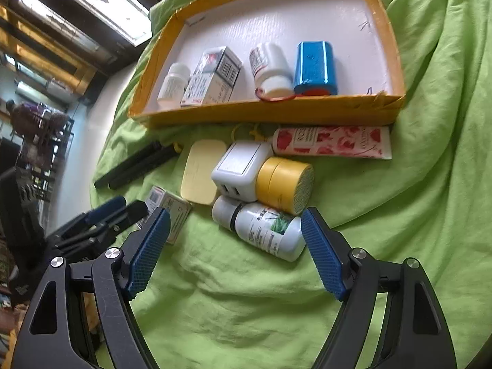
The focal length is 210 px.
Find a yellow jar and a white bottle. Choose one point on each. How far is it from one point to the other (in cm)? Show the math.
Yellow jar: at (285, 183), depth ≈ 13.9 cm
White bottle: at (259, 229), depth ≈ 14.3 cm
Gap across the image ≈ 3.7 cm
Depth gap = 14.3 - 13.9 = 0.4 cm
Distance = sqrt(gap across the image^2 + depth gap^2) = sqrt(3.7^2 + 0.4^2) = 3.7 cm
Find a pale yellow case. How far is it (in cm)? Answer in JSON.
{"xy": [200, 172], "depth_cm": 19.6}
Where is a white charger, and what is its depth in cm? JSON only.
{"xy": [242, 170], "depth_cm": 15.5}
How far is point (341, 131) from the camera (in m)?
0.144
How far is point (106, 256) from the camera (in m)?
0.068
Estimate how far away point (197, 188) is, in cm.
19.2
